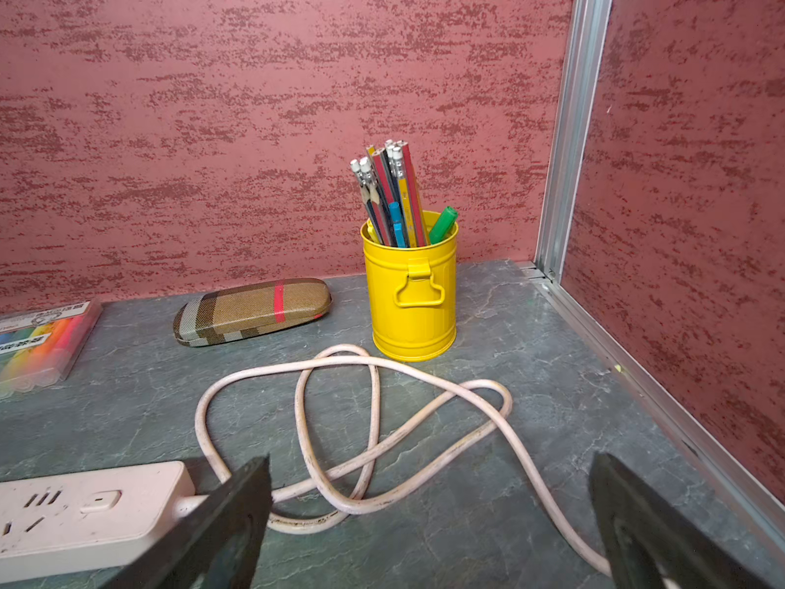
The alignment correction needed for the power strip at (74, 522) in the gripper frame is 20 cm to the left and 10 cm down.
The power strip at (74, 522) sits 19 cm from the camera.
